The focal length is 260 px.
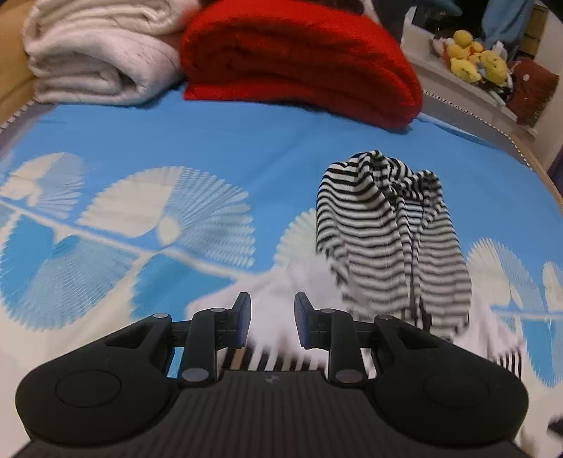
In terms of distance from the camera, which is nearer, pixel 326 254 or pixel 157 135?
pixel 326 254

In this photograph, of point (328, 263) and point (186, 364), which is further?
point (328, 263)

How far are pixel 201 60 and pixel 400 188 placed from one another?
0.46 metres

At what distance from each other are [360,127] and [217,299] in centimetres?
48.5

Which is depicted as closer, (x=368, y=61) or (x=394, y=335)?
(x=394, y=335)

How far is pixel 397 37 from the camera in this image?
1.647 feet

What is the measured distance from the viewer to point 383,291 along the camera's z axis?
0.28 metres

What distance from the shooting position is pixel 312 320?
0.344ft

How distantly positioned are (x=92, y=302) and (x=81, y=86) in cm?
59.0

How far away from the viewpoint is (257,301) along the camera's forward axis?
0.27m

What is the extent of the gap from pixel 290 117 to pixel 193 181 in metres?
0.27

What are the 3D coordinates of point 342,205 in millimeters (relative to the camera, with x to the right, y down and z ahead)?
(94, -43, 359)

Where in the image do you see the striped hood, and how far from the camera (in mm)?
(391,240), 323 mm

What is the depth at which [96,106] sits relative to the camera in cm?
48.2

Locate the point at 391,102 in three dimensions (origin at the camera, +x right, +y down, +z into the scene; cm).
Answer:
(25.4, -29.3, 48.1)

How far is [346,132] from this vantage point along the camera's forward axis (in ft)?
1.67

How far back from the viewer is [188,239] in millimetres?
304

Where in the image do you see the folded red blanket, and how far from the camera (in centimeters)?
[299,59], 43.0 centimeters

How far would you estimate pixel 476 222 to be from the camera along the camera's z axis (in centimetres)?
40.7
